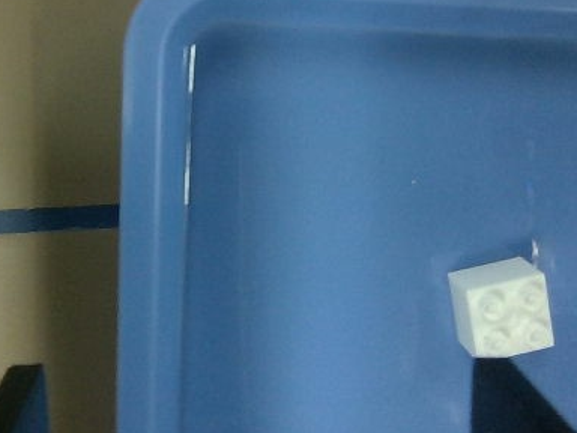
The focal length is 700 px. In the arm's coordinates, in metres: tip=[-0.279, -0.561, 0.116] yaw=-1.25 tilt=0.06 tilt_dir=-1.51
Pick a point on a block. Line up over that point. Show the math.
Block: at (501, 298)
Spot straight below the gripper: (213, 230)
Offset right in the image ~ 0.112 m
Offset up in the image ~ -0.027 m
Image right, in the arm's axes = (cos(yaw), sin(yaw)) = (cos(-1.25), sin(-1.25)) = (0.315, -0.949)
Image up, in the arm's axes = (-sin(yaw), cos(yaw)) = (0.949, 0.315)
Move = offset right * image right + offset up * image up = 0.112 * (0.315, -0.949) + (-0.027) * (0.949, 0.315) = (0.010, -0.115) m
Goal = tip + move = (-0.279, -0.561) + (0.010, -0.115) = (-0.269, -0.676) m
Distance to move = sqrt(0.010**2 + (-0.115)**2) = 0.115 m
Lined up before moving (within 0.02 m)? 0.115 >= 0.02, so no
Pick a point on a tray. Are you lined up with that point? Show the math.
Tray: at (353, 131)
Spot straight below the gripper: (213, 230)
Offset right in the image ~ 0.057 m
Offset up in the image ~ 0.039 m
Image right, in the arm's axes = (cos(yaw), sin(yaw)) = (cos(-1.25), sin(-1.25)) = (0.315, -0.949)
Image up, in the arm's axes = (-sin(yaw), cos(yaw)) = (0.949, 0.315)
Move = offset right * image right + offset up * image up = 0.057 * (0.315, -0.949) + 0.039 * (0.949, 0.315) = (0.055, -0.042) m
Goal = tip + move = (-0.279, -0.561) + (0.055, -0.042) = (-0.224, -0.603) m
Distance to move = sqrt(0.055**2 + (-0.042)**2) = 0.069 m
Lined up (within 0.02 m)? 0.069 >= 0.02, so no
